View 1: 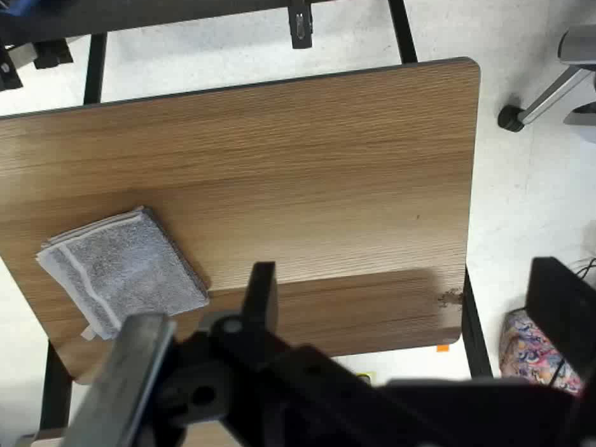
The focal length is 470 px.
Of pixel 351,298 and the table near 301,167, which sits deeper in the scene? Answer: Pixel 351,298
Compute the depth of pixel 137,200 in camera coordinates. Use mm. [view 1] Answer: Around 592 mm
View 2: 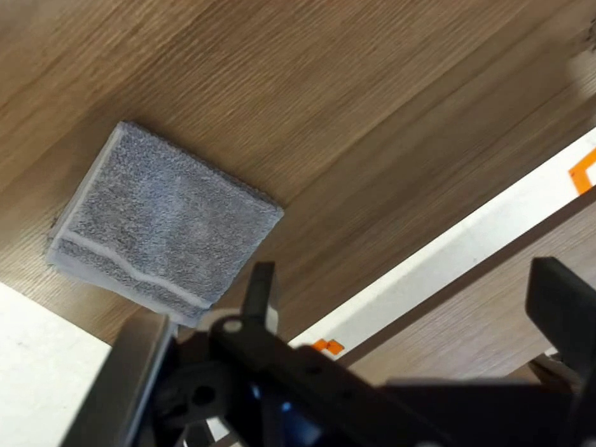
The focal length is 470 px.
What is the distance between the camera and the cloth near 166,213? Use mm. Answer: Around 440 mm
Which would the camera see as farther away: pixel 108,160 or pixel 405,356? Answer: Pixel 405,356
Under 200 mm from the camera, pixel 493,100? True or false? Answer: False
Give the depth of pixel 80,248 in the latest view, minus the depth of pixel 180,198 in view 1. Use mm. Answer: -143 mm
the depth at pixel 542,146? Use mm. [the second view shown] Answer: Around 467 mm
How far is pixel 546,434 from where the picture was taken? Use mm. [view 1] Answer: Around 79 mm
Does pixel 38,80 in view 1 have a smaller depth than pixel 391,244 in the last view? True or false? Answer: False
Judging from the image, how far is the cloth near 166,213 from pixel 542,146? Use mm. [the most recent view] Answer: Around 380 mm
